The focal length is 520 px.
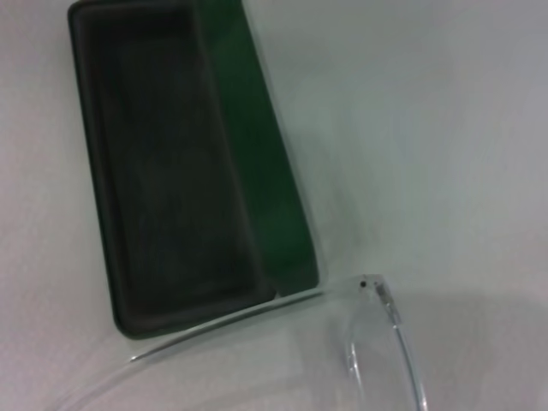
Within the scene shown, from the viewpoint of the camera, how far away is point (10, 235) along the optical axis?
0.218 meters

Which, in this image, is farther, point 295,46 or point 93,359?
point 295,46

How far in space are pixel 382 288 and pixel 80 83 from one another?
6.71 inches

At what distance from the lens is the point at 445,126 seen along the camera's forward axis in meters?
0.290

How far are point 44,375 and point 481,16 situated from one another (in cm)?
31.1

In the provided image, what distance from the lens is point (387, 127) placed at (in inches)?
11.09

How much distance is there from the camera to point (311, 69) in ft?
0.931

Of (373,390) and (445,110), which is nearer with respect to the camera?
(373,390)

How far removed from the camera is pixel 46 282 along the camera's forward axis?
215 millimetres

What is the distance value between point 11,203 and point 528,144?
0.885 feet

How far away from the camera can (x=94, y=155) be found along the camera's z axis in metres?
0.231

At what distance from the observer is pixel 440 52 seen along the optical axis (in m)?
0.309

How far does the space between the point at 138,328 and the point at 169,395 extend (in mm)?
30

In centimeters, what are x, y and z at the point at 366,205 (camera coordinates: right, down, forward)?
(4.3, 0.0, 26.1)

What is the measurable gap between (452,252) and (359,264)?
5.1 cm

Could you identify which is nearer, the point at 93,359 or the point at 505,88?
the point at 93,359

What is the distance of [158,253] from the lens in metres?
0.222

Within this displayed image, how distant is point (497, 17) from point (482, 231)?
149 mm

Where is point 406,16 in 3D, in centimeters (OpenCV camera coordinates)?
(7.6, -11.4, 31.4)

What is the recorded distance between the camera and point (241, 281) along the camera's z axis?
0.225 m

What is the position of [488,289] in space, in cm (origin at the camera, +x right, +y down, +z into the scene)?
(10.3, 4.1, 25.9)
